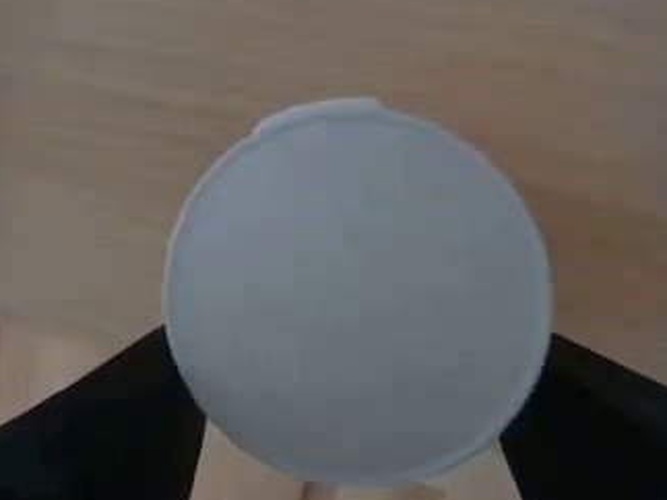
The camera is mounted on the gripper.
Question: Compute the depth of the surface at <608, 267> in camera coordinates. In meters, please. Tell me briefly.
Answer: Somewhere near 0.135m.

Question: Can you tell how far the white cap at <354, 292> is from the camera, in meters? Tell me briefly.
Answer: 0.076m, roughly.

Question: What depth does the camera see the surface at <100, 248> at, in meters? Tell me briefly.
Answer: 0.151m.

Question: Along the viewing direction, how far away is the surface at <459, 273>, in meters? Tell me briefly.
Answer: Close to 0.075m.

